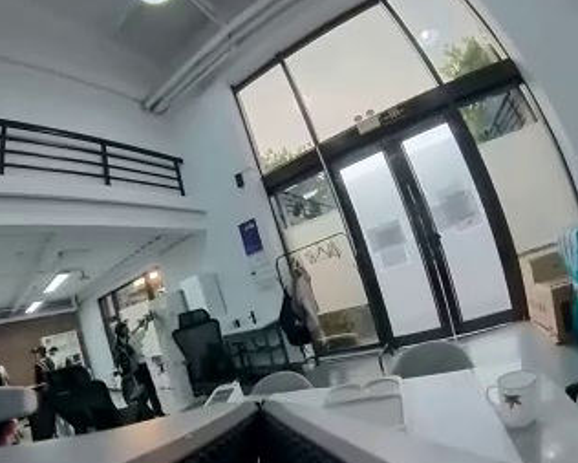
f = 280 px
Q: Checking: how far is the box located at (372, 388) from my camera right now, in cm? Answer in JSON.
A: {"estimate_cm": 58.5}
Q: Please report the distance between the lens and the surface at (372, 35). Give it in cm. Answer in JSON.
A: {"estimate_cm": 311.0}
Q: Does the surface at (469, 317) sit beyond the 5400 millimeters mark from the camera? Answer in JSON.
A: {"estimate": false}
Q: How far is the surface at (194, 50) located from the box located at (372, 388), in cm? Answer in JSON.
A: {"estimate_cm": 493.1}
